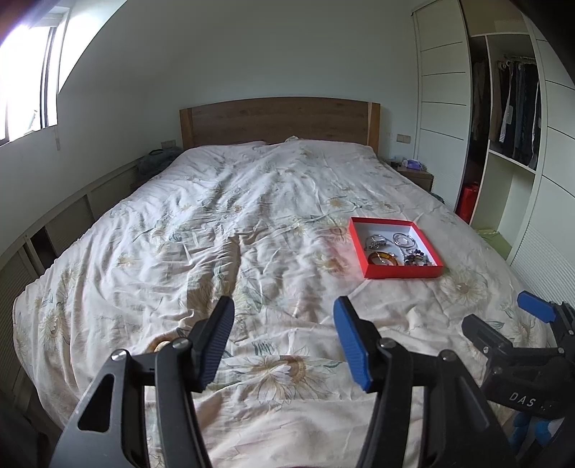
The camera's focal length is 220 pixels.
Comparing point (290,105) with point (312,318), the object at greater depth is point (290,105).
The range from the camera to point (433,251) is 0.5m.
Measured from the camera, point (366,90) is 1.6m away.
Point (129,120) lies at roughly 1.4m from the camera.
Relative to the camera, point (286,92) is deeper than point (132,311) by 1.3m.
